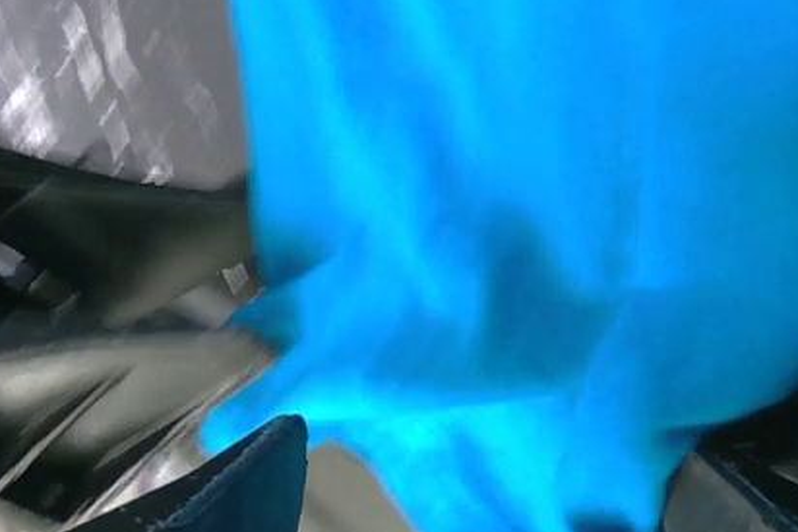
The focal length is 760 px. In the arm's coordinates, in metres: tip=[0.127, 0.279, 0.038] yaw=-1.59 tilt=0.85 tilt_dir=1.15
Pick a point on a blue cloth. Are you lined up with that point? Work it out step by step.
Blue cloth: at (593, 124)
Going straight down, the gripper lands at: (528, 404)
Offset right in the picture ≈ 0.013 m
Offset up in the picture ≈ 0.061 m
Picture right, in the arm's axes = (cos(yaw), sin(yaw)) = (cos(-1.59), sin(-1.59)) = (-0.019, -1.000)
Picture up, in the arm's axes = (-sin(yaw), cos(yaw)) = (1.000, -0.019)
Move = offset right × picture right + offset up × picture up = 0.013 × (-0.019, -1.000) + 0.061 × (1.000, -0.019) = (0.061, -0.014) m
New position = tip + move = (0.127, 0.279) + (0.061, -0.014) = (0.188, 0.265) m
Length of the move = √(0.061² + (-0.014)²) = 0.063 m
Lined up (within 0.02 m)? 0.063 ≥ 0.02, so no
